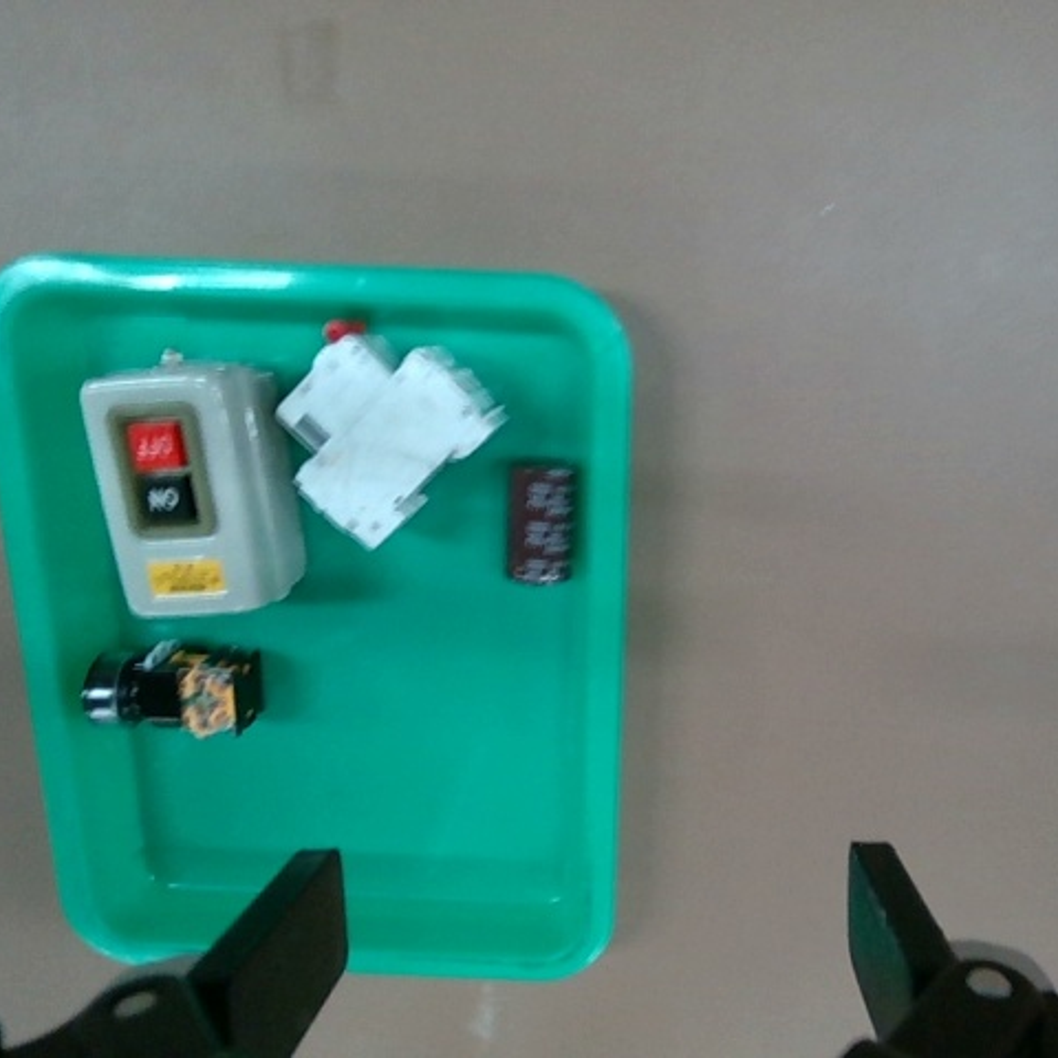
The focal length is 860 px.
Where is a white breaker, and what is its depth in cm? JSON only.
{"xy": [382, 439], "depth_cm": 34.2}
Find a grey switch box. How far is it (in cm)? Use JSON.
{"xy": [188, 483], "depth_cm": 33.0}
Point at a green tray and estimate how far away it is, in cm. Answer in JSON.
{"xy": [382, 838], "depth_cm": 43.1}
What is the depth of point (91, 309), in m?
0.354
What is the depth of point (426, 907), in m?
0.435
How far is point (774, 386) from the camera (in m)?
0.370
